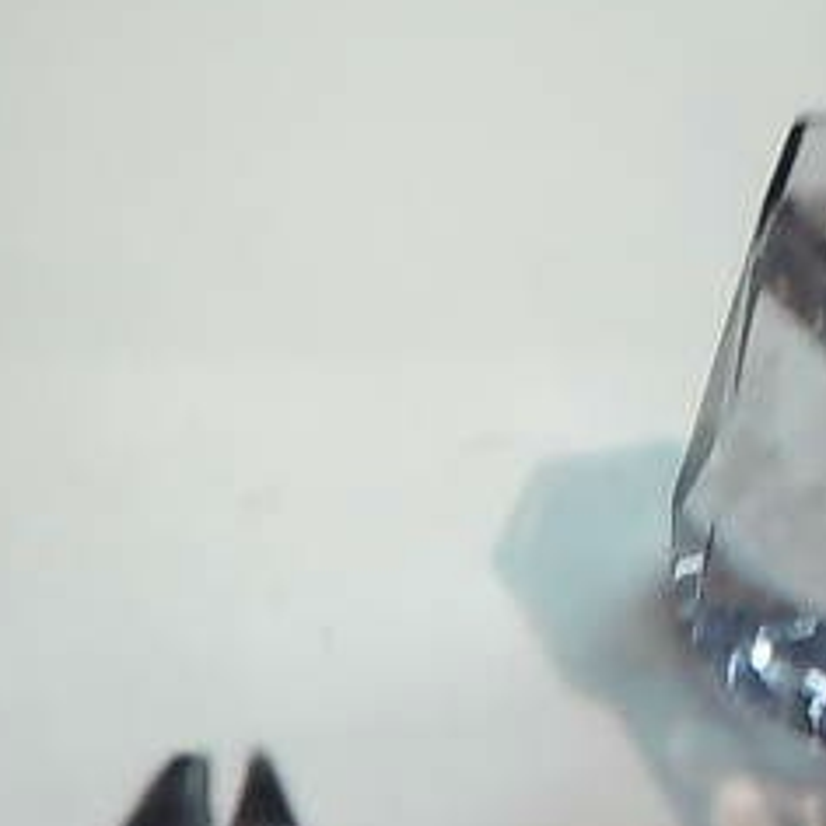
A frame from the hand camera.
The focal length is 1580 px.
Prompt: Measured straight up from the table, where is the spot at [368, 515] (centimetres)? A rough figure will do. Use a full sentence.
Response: The spot at [368, 515] is 0 centimetres above the table.

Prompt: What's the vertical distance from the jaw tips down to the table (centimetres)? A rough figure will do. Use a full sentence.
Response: The fingertips are 15 centimetres off the table.

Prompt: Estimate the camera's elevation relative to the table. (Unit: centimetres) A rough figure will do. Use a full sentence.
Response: The lens's height over the table is 24 centimetres.

